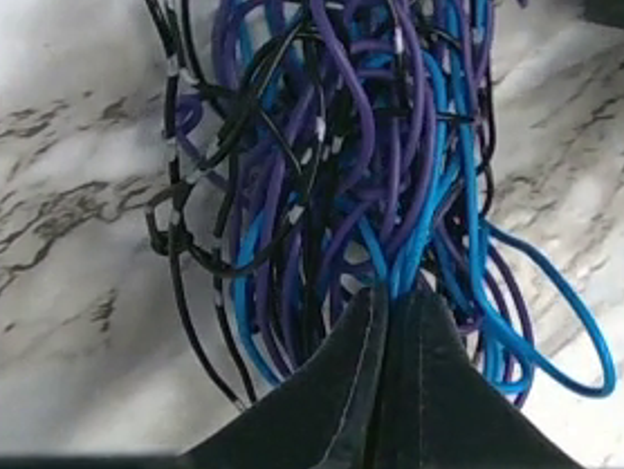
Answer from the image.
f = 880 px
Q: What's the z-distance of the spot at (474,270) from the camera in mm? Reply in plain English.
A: The spot at (474,270) lies at roughly 156 millimeters from the camera.
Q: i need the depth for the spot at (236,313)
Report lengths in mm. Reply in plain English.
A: The depth of the spot at (236,313) is 166 millimeters.
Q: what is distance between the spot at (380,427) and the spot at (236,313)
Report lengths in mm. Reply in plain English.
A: Going straight from the spot at (380,427) to the spot at (236,313) covers 79 millimeters.
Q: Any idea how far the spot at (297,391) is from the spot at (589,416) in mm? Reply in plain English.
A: Straight-line distance, the spot at (297,391) to the spot at (589,416): 161 millimeters.
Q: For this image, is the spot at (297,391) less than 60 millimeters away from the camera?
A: nope
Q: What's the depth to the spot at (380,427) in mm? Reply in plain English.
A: The spot at (380,427) is at a depth of 89 millimeters.
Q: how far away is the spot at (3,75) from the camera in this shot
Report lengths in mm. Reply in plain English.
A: The camera is separated from the spot at (3,75) by 150 millimeters.
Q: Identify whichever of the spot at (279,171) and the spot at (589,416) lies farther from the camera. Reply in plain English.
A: Of the spot at (279,171) and the spot at (589,416), the one farther from the camera is the spot at (589,416).
